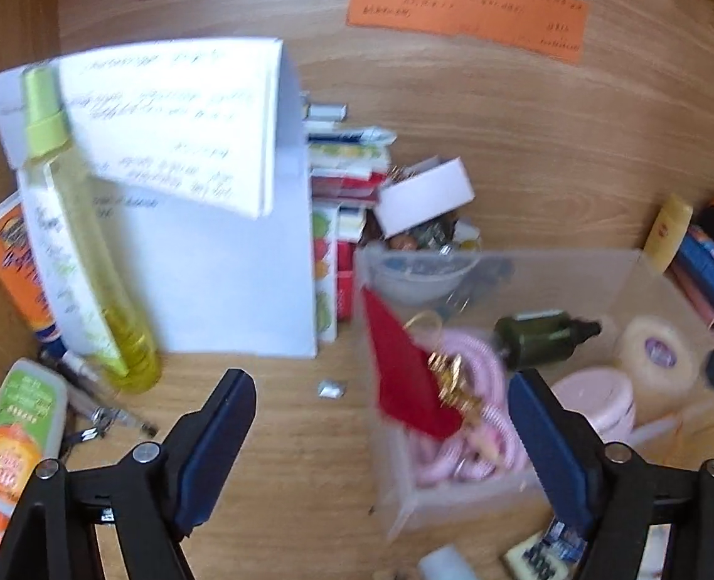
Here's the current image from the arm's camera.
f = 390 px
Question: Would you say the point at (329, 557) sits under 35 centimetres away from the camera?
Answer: Yes

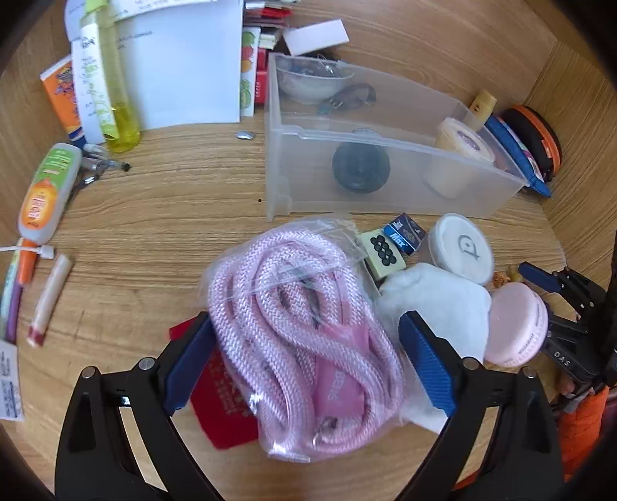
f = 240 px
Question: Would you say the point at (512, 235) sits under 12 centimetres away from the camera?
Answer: No

